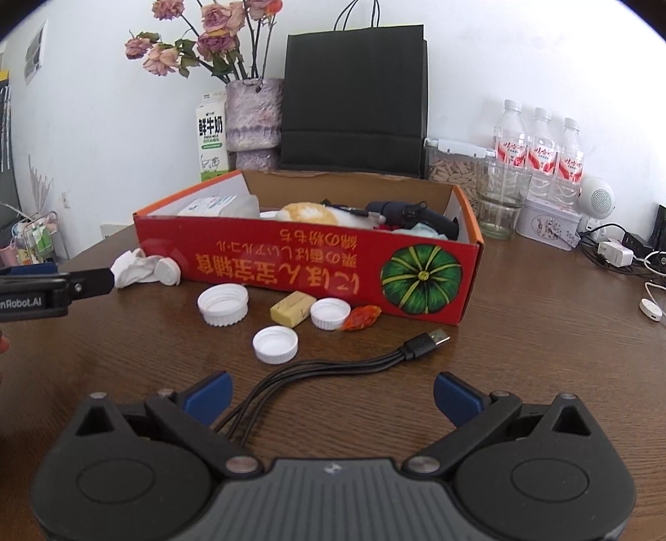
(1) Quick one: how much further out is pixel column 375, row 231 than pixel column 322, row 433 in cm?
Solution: 5.2 cm
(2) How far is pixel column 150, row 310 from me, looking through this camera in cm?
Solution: 24.9 cm
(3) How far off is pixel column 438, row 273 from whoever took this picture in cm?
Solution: 21.4 cm
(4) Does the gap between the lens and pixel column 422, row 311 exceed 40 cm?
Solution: no
